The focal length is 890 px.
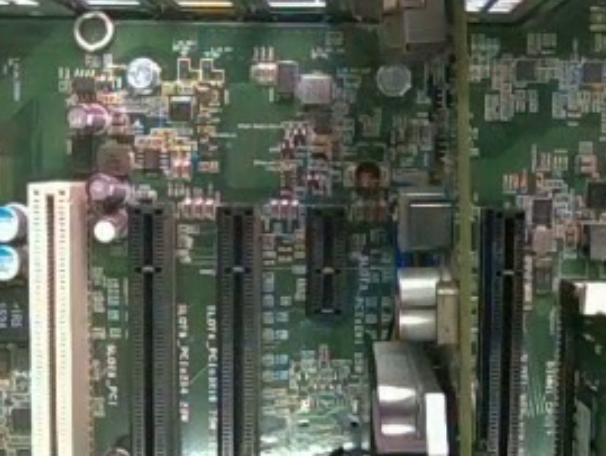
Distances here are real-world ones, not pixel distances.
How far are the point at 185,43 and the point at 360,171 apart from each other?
50mm

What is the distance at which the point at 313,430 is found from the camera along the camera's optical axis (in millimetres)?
213

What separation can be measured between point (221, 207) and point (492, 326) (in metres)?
0.069

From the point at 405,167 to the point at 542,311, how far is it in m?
0.047

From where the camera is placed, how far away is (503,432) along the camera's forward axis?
0.684ft

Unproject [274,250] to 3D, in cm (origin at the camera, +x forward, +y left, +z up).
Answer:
(21.0, 0.6, -0.5)

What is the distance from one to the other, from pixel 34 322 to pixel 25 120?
47 millimetres

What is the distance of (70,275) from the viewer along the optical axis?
0.661 ft

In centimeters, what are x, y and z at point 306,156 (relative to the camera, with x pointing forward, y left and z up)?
(20.8, -0.1, 1.7)

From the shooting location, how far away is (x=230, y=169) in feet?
0.686

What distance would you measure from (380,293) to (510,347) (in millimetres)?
33

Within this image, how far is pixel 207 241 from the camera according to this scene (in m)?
0.210

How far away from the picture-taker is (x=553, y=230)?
8.11 inches

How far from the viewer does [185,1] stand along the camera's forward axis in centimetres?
19.0

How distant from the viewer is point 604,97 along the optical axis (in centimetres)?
20.3

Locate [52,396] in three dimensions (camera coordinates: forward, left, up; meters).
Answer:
(0.204, 0.056, -0.038)

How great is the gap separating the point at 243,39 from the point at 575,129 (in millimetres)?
81

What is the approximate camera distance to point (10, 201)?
0.212 meters
